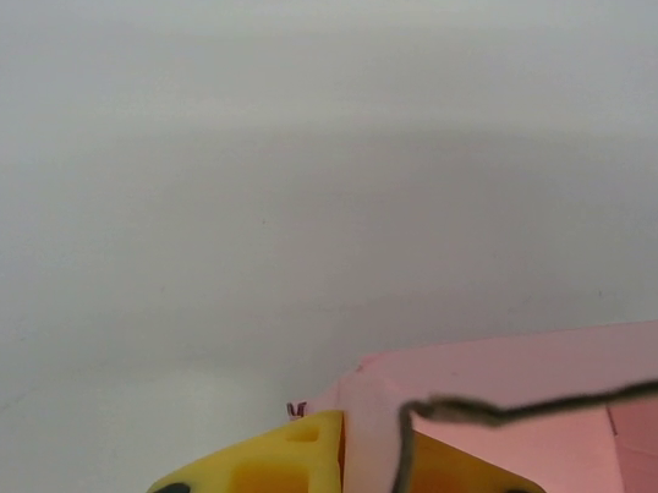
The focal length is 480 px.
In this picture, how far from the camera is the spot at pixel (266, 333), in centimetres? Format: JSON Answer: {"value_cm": 24.3}
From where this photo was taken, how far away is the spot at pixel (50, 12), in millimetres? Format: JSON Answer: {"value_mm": 330}
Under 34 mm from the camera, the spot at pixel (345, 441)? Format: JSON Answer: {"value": false}
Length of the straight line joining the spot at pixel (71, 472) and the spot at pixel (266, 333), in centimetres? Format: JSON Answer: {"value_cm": 10.4}
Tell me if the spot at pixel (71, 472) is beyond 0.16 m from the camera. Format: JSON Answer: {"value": true}
